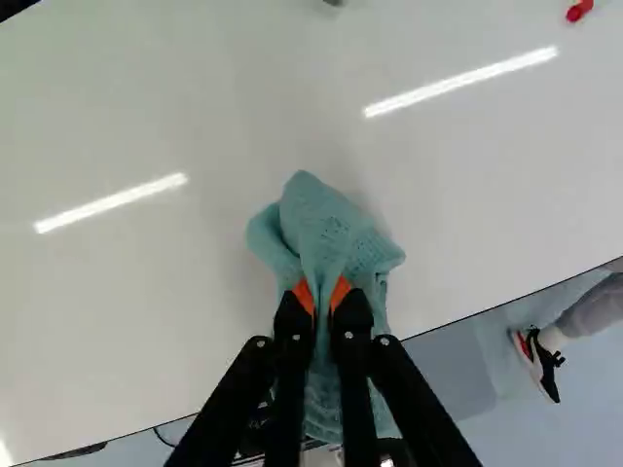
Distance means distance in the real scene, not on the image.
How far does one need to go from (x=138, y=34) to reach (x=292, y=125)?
22.8 centimetres

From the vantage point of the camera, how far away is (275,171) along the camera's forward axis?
0.938 feet

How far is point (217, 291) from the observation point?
0.29 meters

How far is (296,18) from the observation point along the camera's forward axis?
0.919ft

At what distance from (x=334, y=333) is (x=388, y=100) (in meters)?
0.28

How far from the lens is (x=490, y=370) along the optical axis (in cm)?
106.3

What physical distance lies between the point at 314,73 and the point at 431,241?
25.1 cm

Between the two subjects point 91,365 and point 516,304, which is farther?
point 516,304

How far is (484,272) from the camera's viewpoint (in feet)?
0.94

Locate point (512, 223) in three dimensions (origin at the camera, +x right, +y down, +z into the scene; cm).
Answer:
(23.9, -2.4, 28.6)

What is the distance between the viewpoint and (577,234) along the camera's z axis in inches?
11.24

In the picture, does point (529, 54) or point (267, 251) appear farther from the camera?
point (529, 54)

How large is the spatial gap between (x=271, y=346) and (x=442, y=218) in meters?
0.25

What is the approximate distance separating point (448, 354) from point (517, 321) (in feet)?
1.15

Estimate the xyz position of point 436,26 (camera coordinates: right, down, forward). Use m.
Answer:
(0.143, -0.264, 0.278)

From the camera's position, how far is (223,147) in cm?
28.6

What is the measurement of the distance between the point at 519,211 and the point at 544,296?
1.12m

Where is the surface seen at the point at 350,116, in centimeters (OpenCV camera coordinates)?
(3.8, -15.4, 28.3)

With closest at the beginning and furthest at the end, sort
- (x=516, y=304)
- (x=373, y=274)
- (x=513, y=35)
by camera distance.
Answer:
1. (x=373, y=274)
2. (x=513, y=35)
3. (x=516, y=304)

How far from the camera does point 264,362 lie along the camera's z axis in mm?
117

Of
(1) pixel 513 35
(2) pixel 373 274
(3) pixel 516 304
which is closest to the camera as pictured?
(2) pixel 373 274

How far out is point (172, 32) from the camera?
0.28 m
